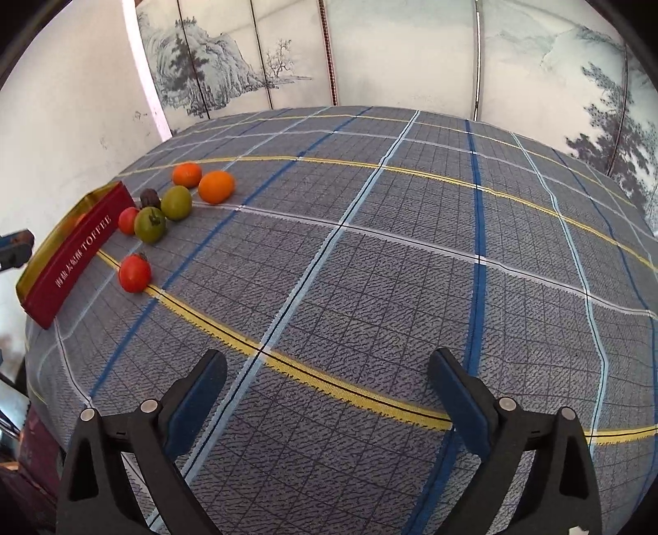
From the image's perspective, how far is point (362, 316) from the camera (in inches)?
5.41

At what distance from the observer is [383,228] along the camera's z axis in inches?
7.20

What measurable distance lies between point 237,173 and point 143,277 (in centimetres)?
18.1

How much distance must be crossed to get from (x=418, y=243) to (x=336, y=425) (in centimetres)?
12.9

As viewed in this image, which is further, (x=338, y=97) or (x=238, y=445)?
(x=338, y=97)

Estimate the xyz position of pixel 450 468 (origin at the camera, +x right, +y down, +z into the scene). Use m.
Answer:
(0.055, 0.083, 0.079)

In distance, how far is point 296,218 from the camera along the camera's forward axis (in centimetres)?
20.3

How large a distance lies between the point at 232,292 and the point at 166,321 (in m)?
0.054

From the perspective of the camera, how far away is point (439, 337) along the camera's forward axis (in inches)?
4.83

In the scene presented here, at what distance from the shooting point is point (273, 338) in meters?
0.135

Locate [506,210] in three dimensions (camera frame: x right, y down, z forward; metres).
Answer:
(0.166, -0.063, 0.185)

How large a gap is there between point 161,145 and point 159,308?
718 millimetres

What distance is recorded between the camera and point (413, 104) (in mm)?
660

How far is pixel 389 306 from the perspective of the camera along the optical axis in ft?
0.457

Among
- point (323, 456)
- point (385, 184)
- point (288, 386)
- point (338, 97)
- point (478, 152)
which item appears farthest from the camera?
point (338, 97)

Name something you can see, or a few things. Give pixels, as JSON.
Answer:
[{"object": "tin", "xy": [74, 264]}]

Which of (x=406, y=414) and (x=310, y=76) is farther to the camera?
(x=310, y=76)

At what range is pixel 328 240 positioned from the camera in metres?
0.179
